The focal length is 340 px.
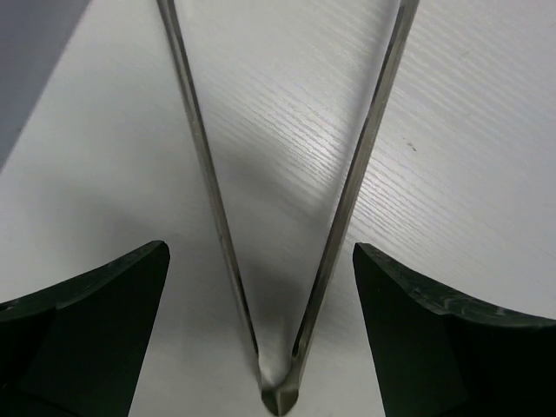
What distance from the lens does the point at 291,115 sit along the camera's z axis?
17.2 centimetres

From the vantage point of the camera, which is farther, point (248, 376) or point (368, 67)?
point (248, 376)

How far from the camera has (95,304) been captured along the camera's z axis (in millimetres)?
91

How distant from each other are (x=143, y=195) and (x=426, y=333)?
145mm

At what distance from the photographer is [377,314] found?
118 millimetres

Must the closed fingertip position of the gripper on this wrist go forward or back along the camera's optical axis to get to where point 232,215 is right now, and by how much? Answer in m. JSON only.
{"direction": "forward", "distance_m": 0.028}

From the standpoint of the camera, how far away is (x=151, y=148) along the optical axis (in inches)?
6.79

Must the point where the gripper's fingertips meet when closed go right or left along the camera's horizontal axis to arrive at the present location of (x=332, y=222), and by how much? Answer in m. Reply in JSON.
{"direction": "right", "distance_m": 0.037}

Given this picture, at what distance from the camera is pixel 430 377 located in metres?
0.078

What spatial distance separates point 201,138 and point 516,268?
0.182 m

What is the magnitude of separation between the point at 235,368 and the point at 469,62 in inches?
7.97

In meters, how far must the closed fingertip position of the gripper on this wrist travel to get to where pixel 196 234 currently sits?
0.045

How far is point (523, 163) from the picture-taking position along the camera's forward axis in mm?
177

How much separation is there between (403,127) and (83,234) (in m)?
0.175

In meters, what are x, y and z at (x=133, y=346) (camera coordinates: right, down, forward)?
(-0.047, 0.046, 0.116)

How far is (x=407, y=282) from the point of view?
9.7cm

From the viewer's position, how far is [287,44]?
16.7 centimetres

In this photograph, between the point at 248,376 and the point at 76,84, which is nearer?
the point at 76,84

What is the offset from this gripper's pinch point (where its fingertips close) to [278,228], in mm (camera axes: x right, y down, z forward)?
(9, -8, 30)

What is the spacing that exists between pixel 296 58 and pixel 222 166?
0.065 metres

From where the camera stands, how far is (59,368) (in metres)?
0.077

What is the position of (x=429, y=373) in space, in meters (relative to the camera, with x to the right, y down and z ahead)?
(0.037, 0.038, 0.079)

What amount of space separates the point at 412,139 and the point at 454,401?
133mm

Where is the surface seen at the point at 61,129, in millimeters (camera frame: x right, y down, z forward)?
(-106, -42, 171)
